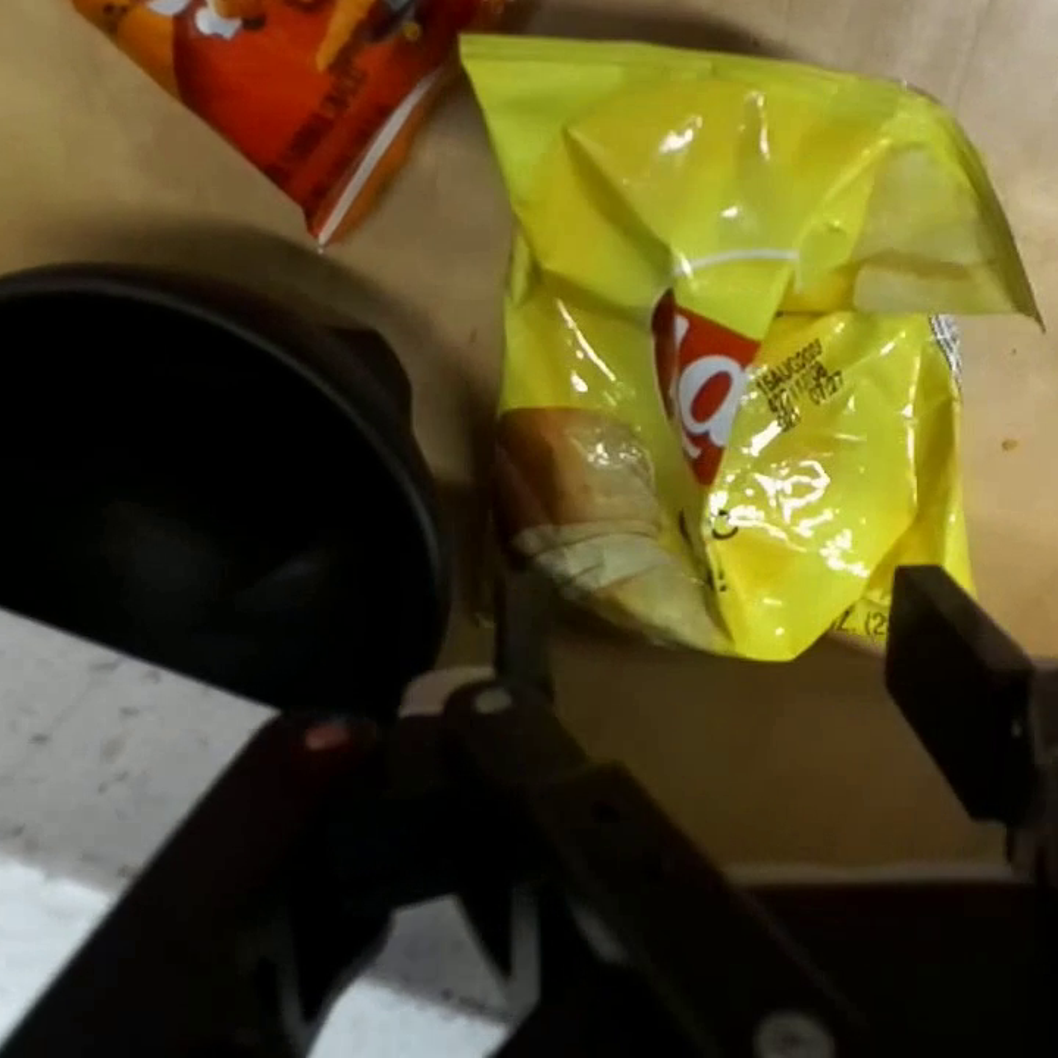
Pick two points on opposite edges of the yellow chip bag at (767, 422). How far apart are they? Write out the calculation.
Real size ≈ 12.6 cm
Edges: (740, 58), (785, 659)
Size in the image = √((785 - 740)² + (659 - 58)²) = 603 px
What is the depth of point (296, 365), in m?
0.186
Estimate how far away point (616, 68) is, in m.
0.186
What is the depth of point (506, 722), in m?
0.120
